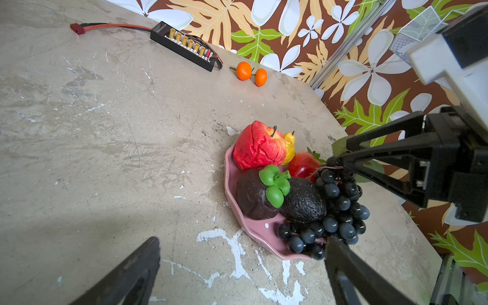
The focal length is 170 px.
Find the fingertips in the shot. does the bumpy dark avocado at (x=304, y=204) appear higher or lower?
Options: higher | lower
higher
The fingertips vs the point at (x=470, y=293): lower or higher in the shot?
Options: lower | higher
higher
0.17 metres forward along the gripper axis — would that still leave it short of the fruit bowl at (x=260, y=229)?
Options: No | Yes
No
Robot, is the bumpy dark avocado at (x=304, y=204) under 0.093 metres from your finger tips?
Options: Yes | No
No
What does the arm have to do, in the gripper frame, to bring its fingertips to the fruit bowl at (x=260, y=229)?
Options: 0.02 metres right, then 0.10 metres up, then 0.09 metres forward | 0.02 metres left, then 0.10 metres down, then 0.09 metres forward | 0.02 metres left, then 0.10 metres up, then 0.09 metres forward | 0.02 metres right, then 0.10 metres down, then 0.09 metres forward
0.02 metres right, then 0.10 metres down, then 0.09 metres forward
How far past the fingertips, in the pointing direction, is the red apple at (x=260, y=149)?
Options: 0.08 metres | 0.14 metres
0.14 metres
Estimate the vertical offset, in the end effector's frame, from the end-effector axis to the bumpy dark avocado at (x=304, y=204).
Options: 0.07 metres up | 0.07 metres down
0.07 metres down
